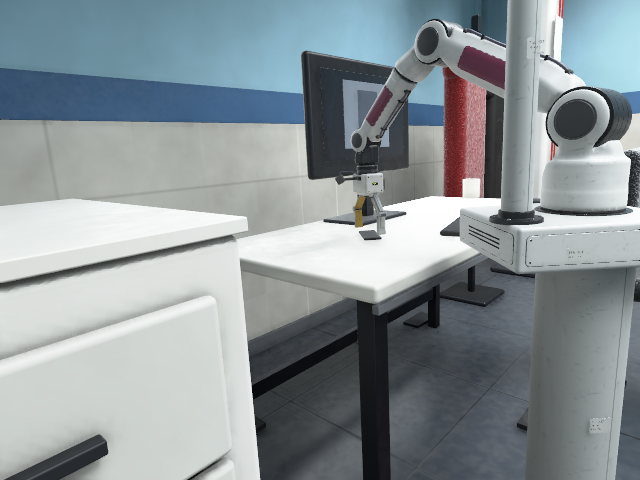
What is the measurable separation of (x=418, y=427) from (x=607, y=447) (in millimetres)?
817

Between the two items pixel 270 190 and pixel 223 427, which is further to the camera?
pixel 270 190

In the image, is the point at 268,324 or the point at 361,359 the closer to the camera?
the point at 361,359

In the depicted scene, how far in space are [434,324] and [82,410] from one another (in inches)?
90.44

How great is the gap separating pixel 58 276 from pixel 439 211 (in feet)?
5.43

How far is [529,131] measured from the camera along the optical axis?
2.322ft

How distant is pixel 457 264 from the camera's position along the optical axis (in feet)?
3.69

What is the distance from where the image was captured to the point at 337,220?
162.2 centimetres

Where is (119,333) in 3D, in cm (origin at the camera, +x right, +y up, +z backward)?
(-15.2, -7.1, -32.1)

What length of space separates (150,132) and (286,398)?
124.6 cm

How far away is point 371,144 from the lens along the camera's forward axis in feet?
4.08

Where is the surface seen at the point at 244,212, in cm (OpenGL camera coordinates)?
(-37.6, 13.7, -210.5)

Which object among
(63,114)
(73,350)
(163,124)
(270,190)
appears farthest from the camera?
(270,190)

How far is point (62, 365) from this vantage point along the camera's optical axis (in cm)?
29.3

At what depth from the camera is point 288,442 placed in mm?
1534

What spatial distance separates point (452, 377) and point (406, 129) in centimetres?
112.1

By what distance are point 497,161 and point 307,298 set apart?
1.52m

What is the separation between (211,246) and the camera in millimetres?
392

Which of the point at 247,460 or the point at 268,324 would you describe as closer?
the point at 247,460

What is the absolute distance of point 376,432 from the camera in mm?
961

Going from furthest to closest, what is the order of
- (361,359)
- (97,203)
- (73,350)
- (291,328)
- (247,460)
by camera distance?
1. (291,328)
2. (361,359)
3. (97,203)
4. (247,460)
5. (73,350)

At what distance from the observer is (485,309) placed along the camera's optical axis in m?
2.66

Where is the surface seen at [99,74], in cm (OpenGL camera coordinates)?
(-81.5, 61.2, -156.4)
